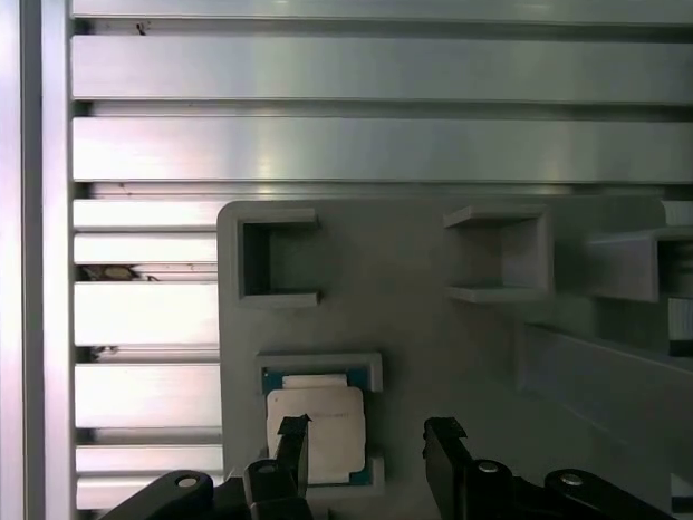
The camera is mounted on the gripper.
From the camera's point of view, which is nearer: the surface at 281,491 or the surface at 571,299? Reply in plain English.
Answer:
In the depth comparison of the surface at 281,491 and the surface at 571,299, the closer one is the surface at 281,491.
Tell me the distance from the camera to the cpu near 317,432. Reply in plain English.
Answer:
The depth at the cpu near 317,432 is 193 millimeters.
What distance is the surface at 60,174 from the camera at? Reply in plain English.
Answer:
The depth at the surface at 60,174 is 210 millimeters.
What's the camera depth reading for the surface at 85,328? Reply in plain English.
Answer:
The distance between the lens and the surface at 85,328 is 211 millimeters.
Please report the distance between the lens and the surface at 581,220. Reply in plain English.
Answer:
From the viewpoint of this photo, the surface at 581,220 is 213 millimeters away.
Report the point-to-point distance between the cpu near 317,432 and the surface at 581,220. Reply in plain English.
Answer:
The 3D distance between the cpu near 317,432 and the surface at 581,220 comes to 160 millimeters.
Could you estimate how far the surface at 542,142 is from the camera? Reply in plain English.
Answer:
The surface at 542,142 sits 219 millimeters from the camera.
